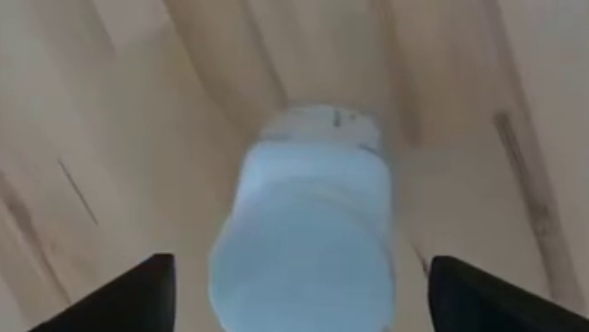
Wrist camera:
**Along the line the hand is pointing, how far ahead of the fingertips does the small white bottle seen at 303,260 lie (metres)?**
0.011 metres

